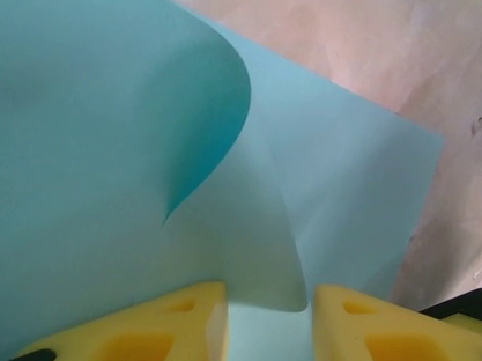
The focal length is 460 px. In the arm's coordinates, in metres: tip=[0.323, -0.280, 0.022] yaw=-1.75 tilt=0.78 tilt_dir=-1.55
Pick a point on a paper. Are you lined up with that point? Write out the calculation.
Paper: pixel (109, 153)
Spot straight below the gripper: (249, 292)
Error right in the picture ≈ -0.027 m
Error up in the picture ≈ 0.039 m
Picture right, in the arm's axes = (cos(yaw), sin(yaw)) = (cos(-1.75), sin(-1.75)) = (-0.178, -0.984)
Picture up, in the arm's axes = (-sin(yaw), cos(yaw)) = (0.984, -0.178)
Move = error right · picture right + error up · picture up = -0.027 · (-0.178, -0.984) + 0.039 · (0.984, -0.178) = (0.043, 0.020) m
New position = tip + move = (0.323, -0.280) + (0.043, 0.020) = (0.366, -0.260) m
Distance to move = √(0.043² + 0.020²) = 0.047 m
Lined up (within 0.02 m)? 0.047 ≥ 0.02, so no
